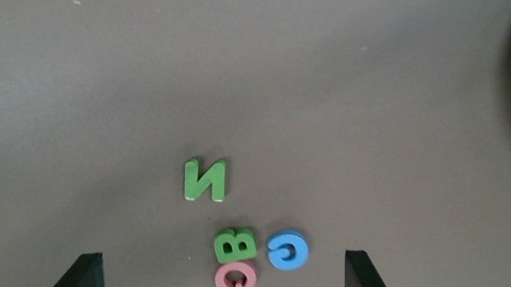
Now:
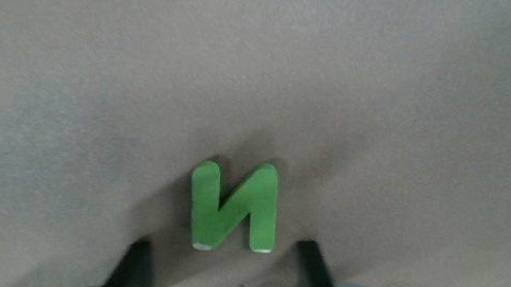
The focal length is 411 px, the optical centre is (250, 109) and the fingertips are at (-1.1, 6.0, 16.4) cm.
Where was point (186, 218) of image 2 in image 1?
[182, 185]
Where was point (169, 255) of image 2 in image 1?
[173, 203]
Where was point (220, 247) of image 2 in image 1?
[198, 198]
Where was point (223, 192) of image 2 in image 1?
[200, 172]
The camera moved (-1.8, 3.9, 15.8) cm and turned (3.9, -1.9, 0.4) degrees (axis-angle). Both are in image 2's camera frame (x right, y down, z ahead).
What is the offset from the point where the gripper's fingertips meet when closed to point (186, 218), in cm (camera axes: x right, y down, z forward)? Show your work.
In image 1: (182, 185)
Lens distortion: small, but the shift is too small to rely on once the turn is undone
Depth ≈ 15.1 cm
Right of the camera = (x - centre x) × depth / focal length = (186 - 250) × 15.1 / 411 = -2.4 cm
Down from the camera = (y - centre y) × depth / focal length = (218 - 109) × 15.1 / 411 = 4.0 cm
Offset = (right, down, depth) - fingertips = (-2.4, 4.0, 15.1) - (-1.1, 6.0, 16.4) = (-1.3, -2.0, -1.3) cm
If I closed now, would that point be between the fingertips? no
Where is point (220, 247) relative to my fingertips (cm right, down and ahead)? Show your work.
In image 1: (198, 198)
Lens distortion: small, but the shift is too small to rely on once the turn is undone
Depth ≈ 15.3 cm
Right of the camera = (x - centre x) × depth / focal length = (220 - 250) × 15.3 / 411 = -1.1 cm
Down from the camera = (y - centre y) × depth / focal length = (247 - 109) × 15.3 / 411 = 5.1 cm
Offset = (right, down, depth) - fingertips = (-1.1, 5.1, 15.3) - (-1.1, 6.0, 16.4) = (0.0, -0.9, -1.1) cm
If I closed now, would that point be between the fingertips? yes
